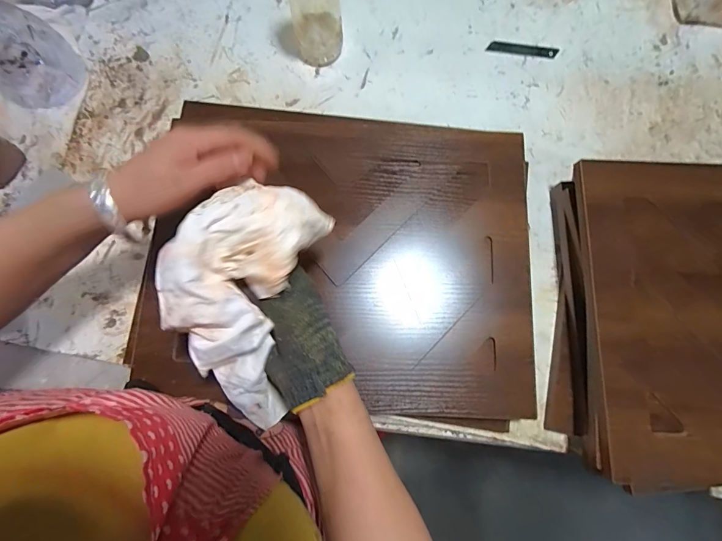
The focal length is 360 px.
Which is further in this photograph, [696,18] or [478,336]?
[696,18]

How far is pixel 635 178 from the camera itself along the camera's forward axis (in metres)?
0.391

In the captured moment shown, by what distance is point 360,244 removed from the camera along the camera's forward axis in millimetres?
411

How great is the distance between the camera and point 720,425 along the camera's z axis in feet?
1.143

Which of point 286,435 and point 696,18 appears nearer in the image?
point 286,435

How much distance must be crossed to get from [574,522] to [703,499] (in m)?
0.429

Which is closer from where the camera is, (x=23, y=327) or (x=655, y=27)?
(x=23, y=327)

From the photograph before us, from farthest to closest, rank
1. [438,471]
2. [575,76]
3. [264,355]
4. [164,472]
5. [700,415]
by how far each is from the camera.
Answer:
[438,471] > [575,76] > [700,415] > [264,355] > [164,472]

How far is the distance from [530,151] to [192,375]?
500 mm

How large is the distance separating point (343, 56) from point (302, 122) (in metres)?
0.139

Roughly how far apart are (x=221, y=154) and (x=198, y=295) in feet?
0.382

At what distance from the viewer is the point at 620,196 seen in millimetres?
388

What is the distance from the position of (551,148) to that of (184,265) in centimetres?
47.2

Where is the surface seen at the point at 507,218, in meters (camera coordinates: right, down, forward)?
(0.170, -0.060, 0.414)

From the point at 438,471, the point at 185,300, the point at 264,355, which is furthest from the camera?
the point at 438,471

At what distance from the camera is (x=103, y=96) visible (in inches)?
19.53

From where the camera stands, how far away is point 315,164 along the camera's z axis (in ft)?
1.410

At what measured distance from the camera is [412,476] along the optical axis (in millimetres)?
1241

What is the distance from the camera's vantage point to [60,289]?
0.441 meters

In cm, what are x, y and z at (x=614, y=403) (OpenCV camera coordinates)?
(25.0, 13.2, 35.1)

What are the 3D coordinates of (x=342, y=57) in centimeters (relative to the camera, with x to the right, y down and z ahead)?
(-2.6, -30.0, 50.2)

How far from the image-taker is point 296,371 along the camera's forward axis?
29.0cm

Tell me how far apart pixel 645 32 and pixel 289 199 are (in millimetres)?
595
